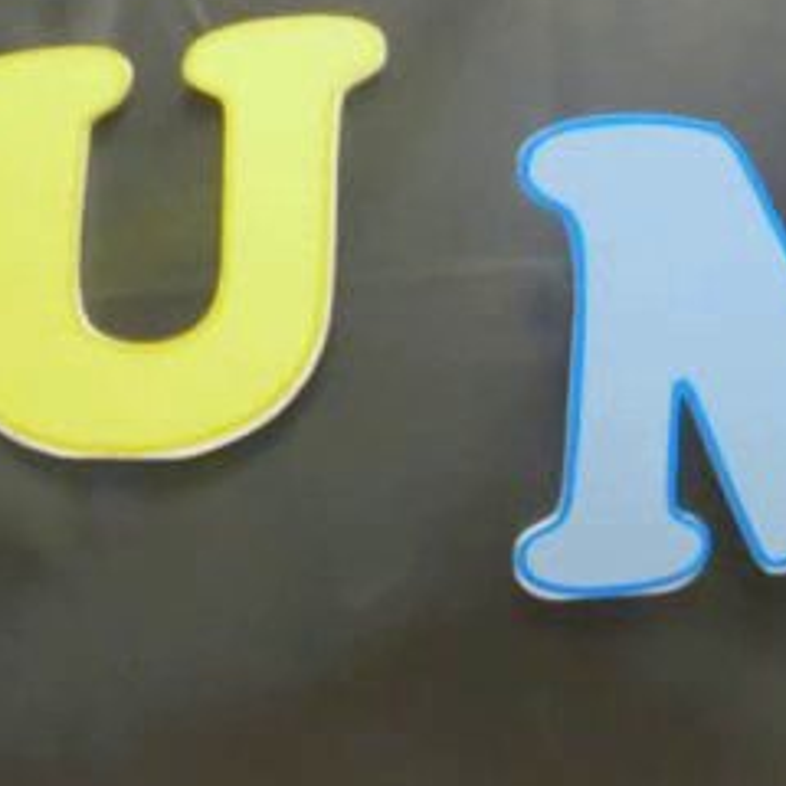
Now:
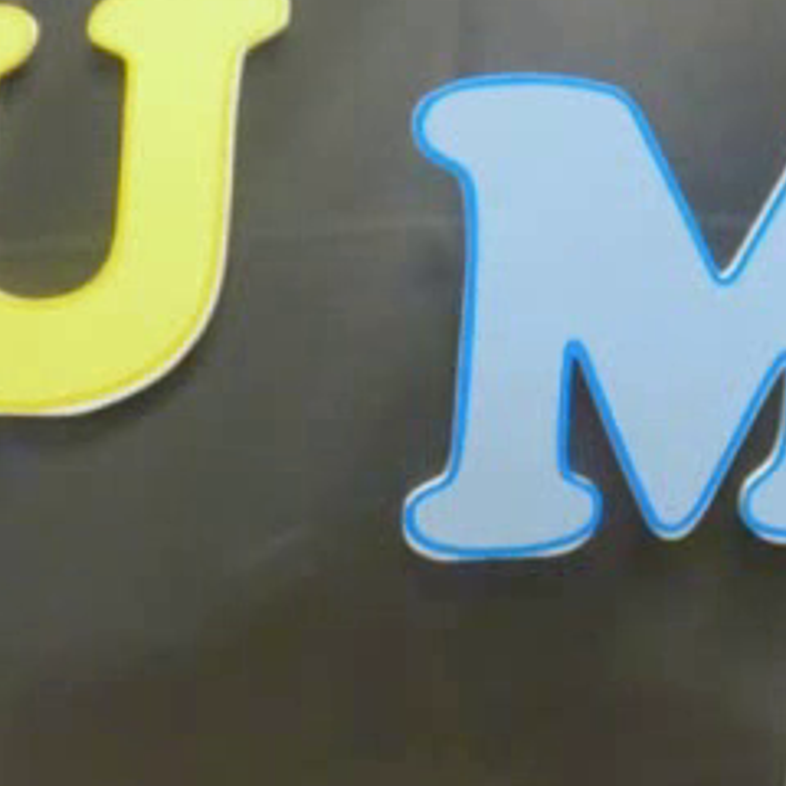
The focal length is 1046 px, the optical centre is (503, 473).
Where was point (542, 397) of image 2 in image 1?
[651, 436]
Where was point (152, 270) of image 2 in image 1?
[257, 313]
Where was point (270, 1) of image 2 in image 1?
[365, 41]
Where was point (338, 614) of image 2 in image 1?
[450, 651]
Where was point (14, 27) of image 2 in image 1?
[109, 70]
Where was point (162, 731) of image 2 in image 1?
[273, 767]
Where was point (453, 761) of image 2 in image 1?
out of view
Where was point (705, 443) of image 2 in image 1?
out of view
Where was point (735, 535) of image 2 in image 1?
out of view
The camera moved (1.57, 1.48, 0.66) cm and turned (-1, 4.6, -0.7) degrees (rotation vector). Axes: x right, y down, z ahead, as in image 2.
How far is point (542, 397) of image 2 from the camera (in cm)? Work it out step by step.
In image 1: (651, 436)
Lens distortion: too large to triangulate
Depth ≈ 61.5 cm
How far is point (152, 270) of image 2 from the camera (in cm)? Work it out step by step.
In image 1: (257, 313)
Lens distortion: too large to triangulate
Depth ≈ 60.7 cm
